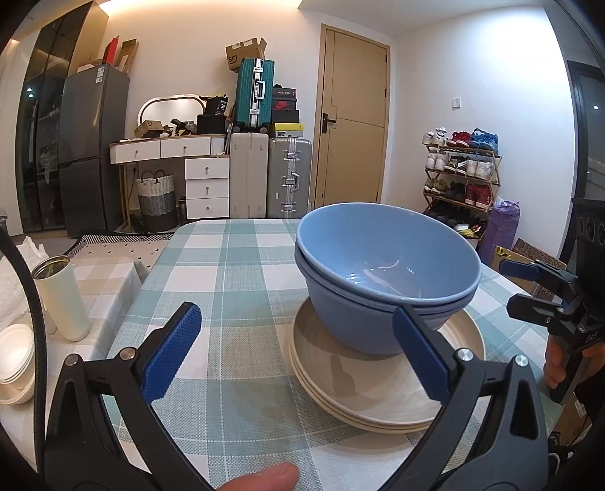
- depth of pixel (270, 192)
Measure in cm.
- 198.7 centimeters
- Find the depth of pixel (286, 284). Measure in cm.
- 36.6 centimeters
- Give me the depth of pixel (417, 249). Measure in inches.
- 9.1 inches
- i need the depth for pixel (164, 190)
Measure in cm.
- 177.2 centimeters
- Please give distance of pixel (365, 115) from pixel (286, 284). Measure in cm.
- 297.0 centimeters
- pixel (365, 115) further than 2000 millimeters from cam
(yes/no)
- yes
